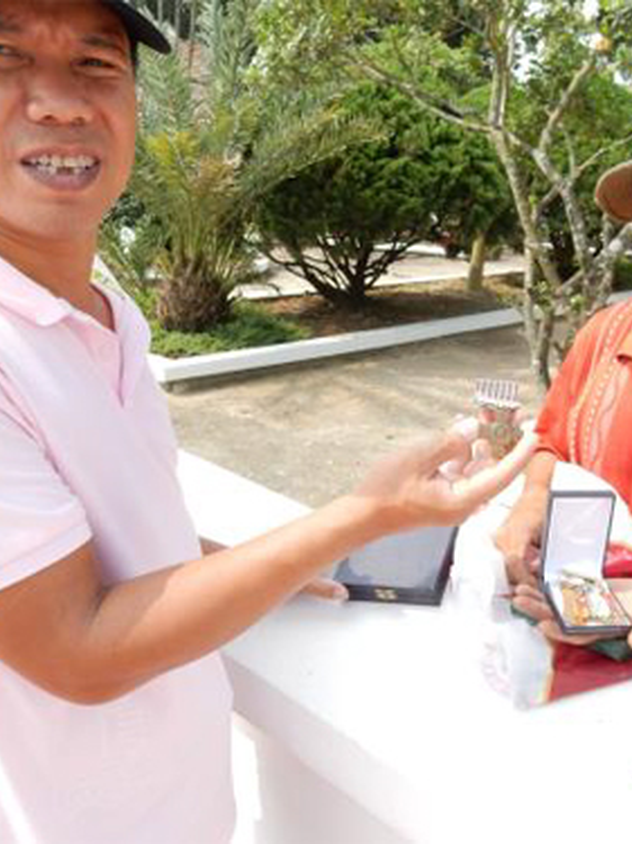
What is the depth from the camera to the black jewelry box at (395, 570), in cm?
147.9
